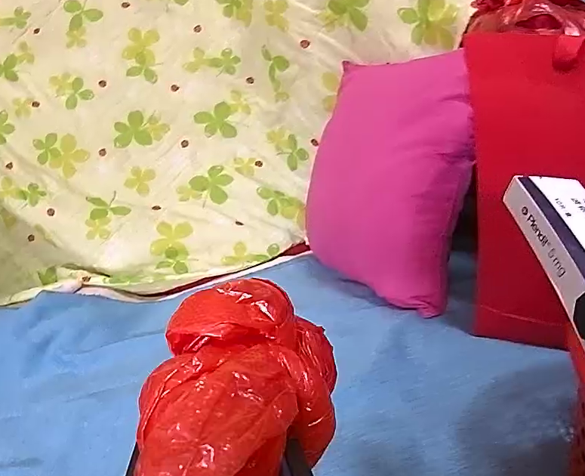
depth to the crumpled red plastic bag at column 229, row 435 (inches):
3
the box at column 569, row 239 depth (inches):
7
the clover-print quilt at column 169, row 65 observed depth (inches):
42
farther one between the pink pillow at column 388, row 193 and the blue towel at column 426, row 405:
pink pillow
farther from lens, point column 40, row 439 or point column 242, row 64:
point column 242, row 64
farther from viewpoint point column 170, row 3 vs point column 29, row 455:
point column 170, row 3
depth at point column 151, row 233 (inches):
38
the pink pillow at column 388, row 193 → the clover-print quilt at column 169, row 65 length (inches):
28
